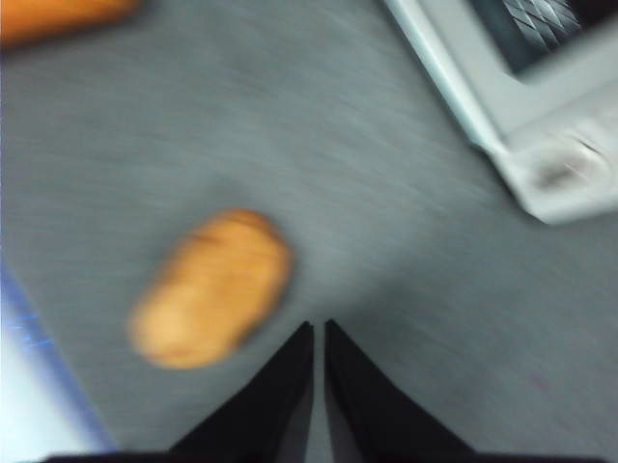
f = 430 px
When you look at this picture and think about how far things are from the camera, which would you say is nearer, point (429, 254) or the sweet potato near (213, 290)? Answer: The sweet potato near (213, 290)
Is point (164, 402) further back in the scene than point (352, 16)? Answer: No
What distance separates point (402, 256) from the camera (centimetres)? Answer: 31.5 centimetres
